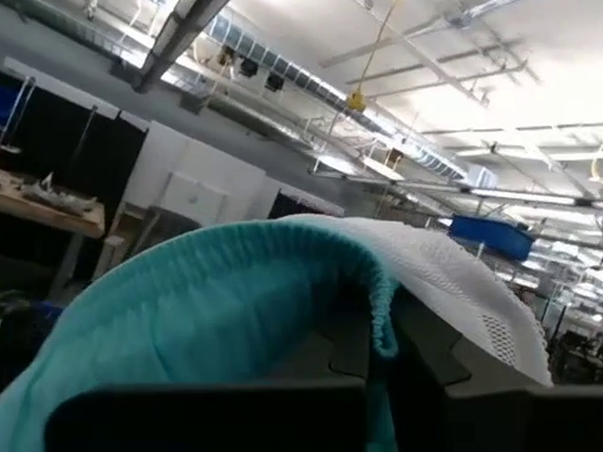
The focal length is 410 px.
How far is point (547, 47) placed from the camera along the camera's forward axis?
2691mm

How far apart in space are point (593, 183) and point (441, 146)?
5.627ft

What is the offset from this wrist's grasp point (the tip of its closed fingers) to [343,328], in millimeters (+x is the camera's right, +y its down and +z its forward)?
(-12, 0, -32)

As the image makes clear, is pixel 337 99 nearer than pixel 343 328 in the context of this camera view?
No

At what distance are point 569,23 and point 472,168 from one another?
272.7 cm

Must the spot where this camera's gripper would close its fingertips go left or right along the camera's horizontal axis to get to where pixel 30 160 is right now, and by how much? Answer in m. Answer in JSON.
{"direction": "left", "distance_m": 2.496}

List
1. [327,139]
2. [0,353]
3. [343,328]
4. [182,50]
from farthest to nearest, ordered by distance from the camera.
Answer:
[327,139]
[182,50]
[0,353]
[343,328]

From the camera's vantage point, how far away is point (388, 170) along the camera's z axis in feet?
17.720

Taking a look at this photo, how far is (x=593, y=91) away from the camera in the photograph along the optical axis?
2.895m

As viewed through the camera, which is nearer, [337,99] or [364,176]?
[337,99]

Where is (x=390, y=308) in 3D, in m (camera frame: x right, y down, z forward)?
(0.019, 0.018, 0.086)

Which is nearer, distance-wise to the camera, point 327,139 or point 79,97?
point 79,97

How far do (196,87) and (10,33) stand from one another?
1796 mm

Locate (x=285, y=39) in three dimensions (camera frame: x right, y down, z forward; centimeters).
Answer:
(-14.8, -184.6, 404.0)

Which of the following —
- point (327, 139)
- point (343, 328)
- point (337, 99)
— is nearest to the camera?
point (343, 328)

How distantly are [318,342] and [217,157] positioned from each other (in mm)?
5114

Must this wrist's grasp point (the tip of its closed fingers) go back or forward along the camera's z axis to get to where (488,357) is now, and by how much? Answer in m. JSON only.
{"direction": "back", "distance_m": 0.044}

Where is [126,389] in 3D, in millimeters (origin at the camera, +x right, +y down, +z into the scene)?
(-15, 14, 36)

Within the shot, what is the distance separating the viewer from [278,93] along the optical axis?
4.909m

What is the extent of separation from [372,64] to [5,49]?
363.0 cm

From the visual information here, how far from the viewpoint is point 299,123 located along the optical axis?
5224mm

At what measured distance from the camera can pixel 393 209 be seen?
18.036ft

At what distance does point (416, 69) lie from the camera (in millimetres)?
3672

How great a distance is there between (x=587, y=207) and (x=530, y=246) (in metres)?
0.750

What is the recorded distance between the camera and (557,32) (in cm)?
253.4

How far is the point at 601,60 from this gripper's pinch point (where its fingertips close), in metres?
3.402

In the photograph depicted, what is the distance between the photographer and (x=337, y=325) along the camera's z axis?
3.02 inches
